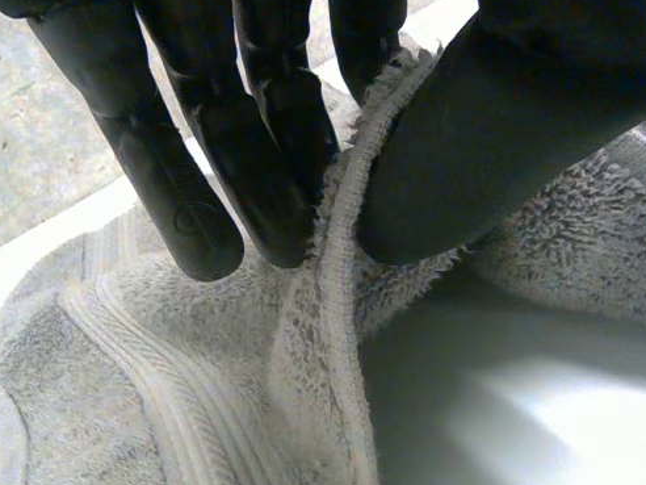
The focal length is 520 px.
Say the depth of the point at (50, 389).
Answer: 0.236 m
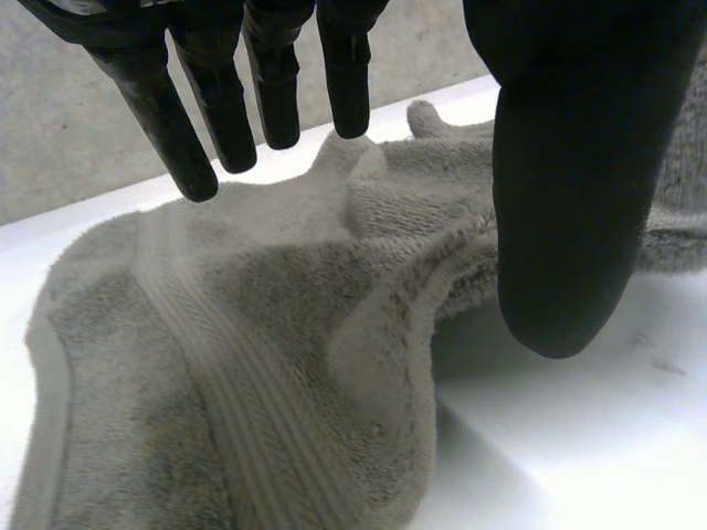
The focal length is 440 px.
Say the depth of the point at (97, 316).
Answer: 0.234 m
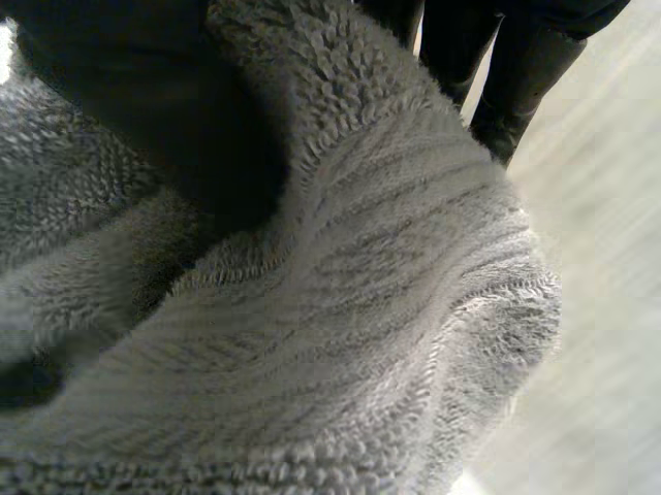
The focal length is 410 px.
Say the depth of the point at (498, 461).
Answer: 0.560 m
